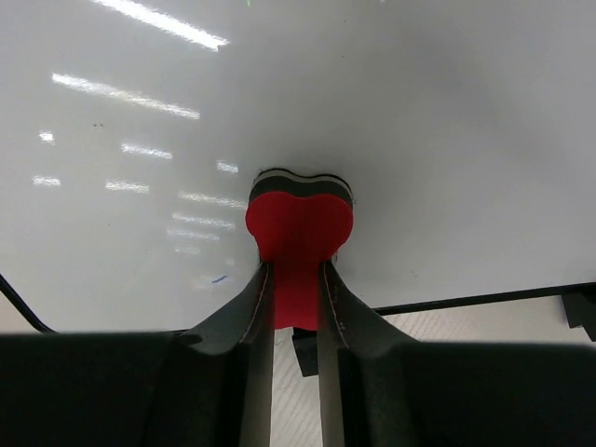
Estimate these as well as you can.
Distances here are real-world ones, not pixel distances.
The estimated distance from point column 147, row 157 to point column 366, row 176 is 0.091 m.
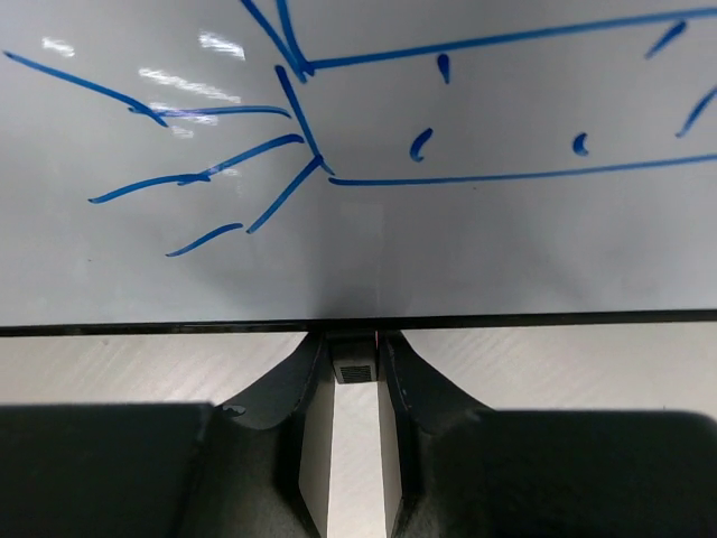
The estimated distance from point column 698, row 275 to point column 620, row 192 is 0.040 m.
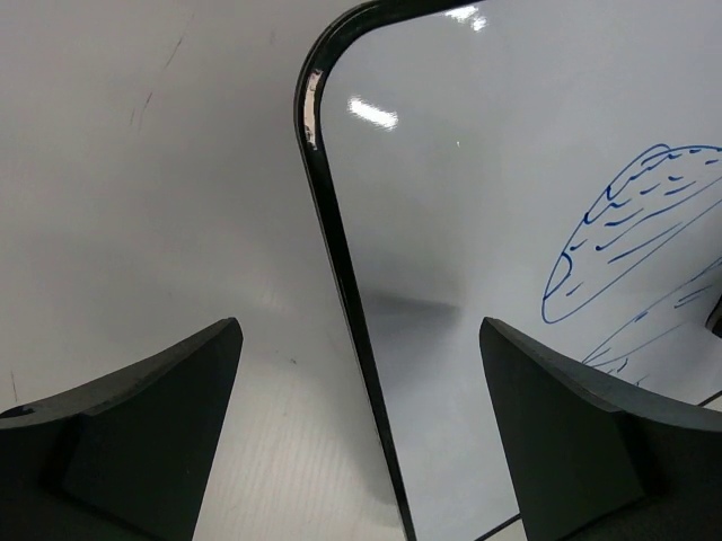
The estimated distance from point column 331, row 473 to point column 246, row 68 is 0.257 m.
